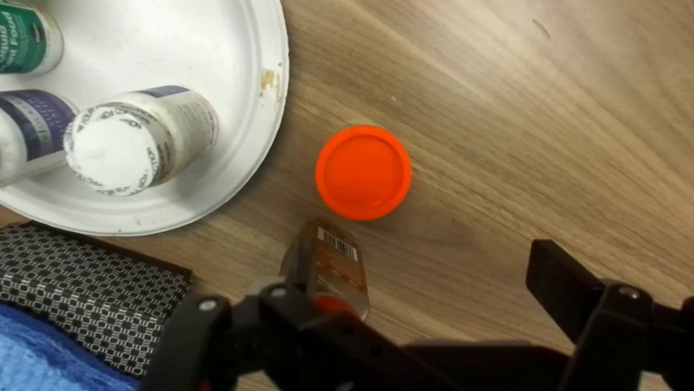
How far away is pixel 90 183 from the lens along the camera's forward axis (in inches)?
6.90

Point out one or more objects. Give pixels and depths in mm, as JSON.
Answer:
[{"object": "spice bottle", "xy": [339, 261], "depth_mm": 230}]

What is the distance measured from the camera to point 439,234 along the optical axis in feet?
0.94

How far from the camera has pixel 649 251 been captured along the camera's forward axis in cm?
29.7

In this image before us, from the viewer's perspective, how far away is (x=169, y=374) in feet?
0.28

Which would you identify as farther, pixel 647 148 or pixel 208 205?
pixel 647 148

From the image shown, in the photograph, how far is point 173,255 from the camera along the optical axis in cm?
28.1

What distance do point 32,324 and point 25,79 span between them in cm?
14.2

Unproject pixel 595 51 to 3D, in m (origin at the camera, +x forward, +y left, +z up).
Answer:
(0.249, -0.154, 0.091)

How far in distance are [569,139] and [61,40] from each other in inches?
12.59

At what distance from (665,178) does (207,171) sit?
0.31 meters

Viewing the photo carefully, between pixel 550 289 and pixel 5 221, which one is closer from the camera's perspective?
pixel 550 289

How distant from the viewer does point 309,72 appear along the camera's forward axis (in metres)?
0.24

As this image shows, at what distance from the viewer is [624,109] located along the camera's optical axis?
0.858 ft

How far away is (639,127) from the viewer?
266 millimetres

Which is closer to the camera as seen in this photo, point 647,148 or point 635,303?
point 635,303

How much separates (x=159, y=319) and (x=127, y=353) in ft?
0.10

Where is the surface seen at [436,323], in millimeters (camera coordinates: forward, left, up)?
(311, -68, -98)
